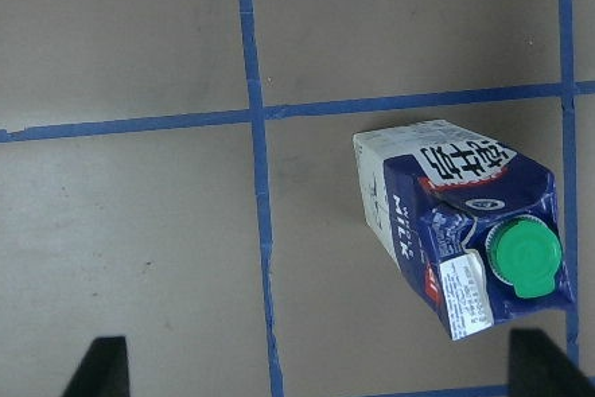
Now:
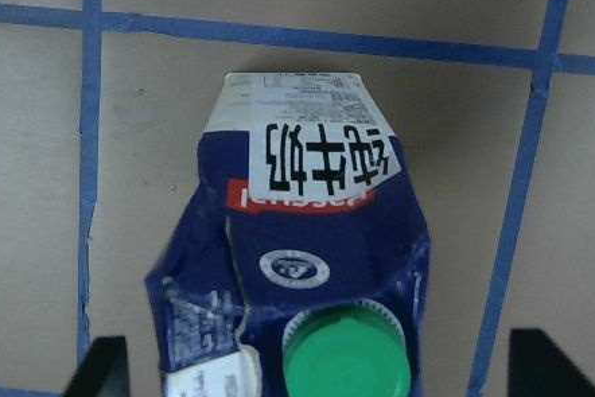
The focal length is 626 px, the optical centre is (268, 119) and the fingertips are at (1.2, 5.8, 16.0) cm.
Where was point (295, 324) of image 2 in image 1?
[493, 232]
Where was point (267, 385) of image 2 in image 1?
[485, 268]
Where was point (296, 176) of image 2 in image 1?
[454, 171]
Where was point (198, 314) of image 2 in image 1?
[444, 233]
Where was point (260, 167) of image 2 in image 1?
[430, 170]
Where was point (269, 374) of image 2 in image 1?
[485, 262]
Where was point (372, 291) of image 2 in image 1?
[531, 205]
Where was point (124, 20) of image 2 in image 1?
[279, 110]
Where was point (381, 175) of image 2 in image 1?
[505, 159]
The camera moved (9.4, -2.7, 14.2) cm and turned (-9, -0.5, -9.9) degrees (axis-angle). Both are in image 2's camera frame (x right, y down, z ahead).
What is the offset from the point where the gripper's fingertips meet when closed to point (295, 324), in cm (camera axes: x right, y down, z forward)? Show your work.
Match in image 1: (493, 232)
Lens distortion: small
Without the rotation = (493, 232) rotated by (9, 0.5, 9.9) degrees = (480, 170)
Shift in x = 480 − 295 = 185 px
Pixels from centre = 480 − 268 = 212 px
Depth = (focal length × move right − pixels from centre × move ahead) / shift = (626 × 9.4 − 212 × 14.2) / 185 = (5884.4 − 3010.4) / 185 = 2874 / 185 = 15.5 cm
Right of the camera = (x − centre x) × depth / focal length = (295 − 268) × 15.5 / 626 = 0.7 cm
Down from the camera = (y − centre y) × depth / focal length = (324 − 119) × 15.5 / 626 = 5.1 cm
From the fingertips = (right, down, depth) − fingertips = (0.7, 5.1, 15.5) − (1.2, 5.8, 16.0) = (-0.5, -0.7, -0.5) cm
Between the fingers? yes
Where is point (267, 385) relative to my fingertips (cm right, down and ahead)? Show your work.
Match in image 1: (485, 268)
Lens distortion: small
Without the rotation = (485, 268) rotated by (9, 0.5, 9.9) degrees = (465, 202)
Shift in x = 465 − 267 = 198 px
Pixels from centre = 465 − 268 = 197 px
Depth = (focal length × move right − pixels from centre × move ahead) / shift = (626 × 9.4 − 197 × 14.2) / 198 = (5884.4 − 2797.4) / 198 = 3087 / 198 = 15.6 cm
Right of the camera = (x − centre x) × depth / focal length = (267 − 268) × 15.6 / 626 = 0.0 cm
Down from the camera = (y − centre y) × depth / focal length = (385 − 119) × 15.6 / 626 = 6.6 cm
From the fingertips = (right, down, depth) − fingertips = (0.0, 6.6, 15.6) − (1.2, 5.8, 16.0) = (-1.2, 0.8, -0.4) cm
Between the fingers? yes
